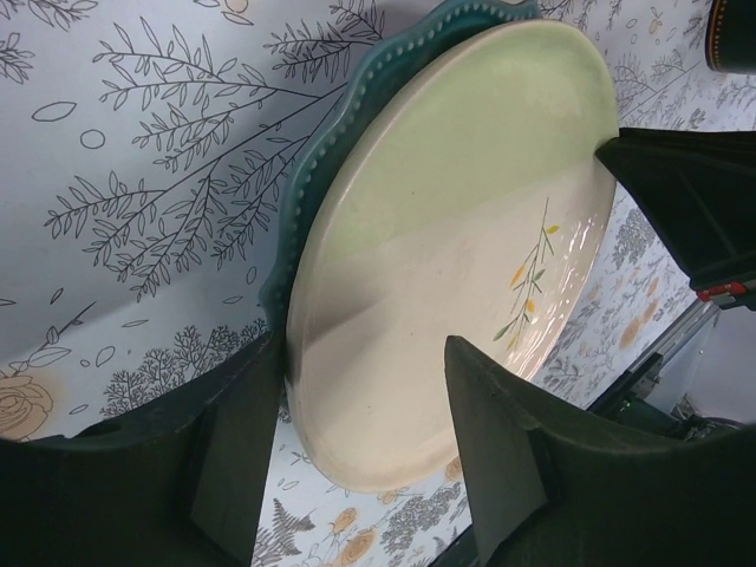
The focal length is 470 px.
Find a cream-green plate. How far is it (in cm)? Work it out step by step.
Position in the image: (463, 215)
Edge pixels: (334, 482), (563, 24)
Span in the image = sqrt((563 - 334)^2 + (482 - 24)^2) = 512 px
Actual span: about 19.5 cm
Depth = focal length * actual span / span in the image = 470 * 19.5 / 512 = 17.9 cm
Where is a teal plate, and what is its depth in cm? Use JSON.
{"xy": [403, 56], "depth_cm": 13.5}
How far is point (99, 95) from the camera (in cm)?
13.3
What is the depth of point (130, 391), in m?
0.174
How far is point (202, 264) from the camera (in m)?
0.172
